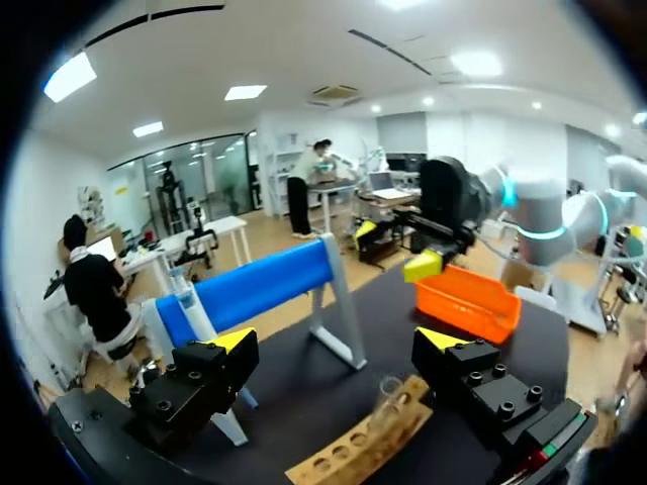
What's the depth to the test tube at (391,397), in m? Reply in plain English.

The camera is separated from the test tube at (391,397) by 0.17 m.

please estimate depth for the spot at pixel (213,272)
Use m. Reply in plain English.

The distance from the camera to the spot at pixel (213,272) is 2.51 m.

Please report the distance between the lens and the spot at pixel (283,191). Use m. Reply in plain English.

Relative to the camera, the spot at pixel (283,191) sits at a depth of 4.45 m.

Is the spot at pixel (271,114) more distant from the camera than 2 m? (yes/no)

yes

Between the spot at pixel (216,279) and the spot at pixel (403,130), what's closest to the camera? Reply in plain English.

Between the spot at pixel (216,279) and the spot at pixel (403,130), the lens is nearest to the spot at pixel (216,279).

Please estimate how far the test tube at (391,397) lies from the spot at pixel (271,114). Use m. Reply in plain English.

The 3D distance between the test tube at (391,397) and the spot at pixel (271,114) comes to 5.05 m.

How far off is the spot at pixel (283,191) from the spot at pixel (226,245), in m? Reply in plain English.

The actual distance between the spot at pixel (226,245) and the spot at pixel (283,191) is close to 1.77 m.

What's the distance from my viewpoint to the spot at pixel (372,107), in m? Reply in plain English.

The spot at pixel (372,107) is at a depth of 4.35 m.

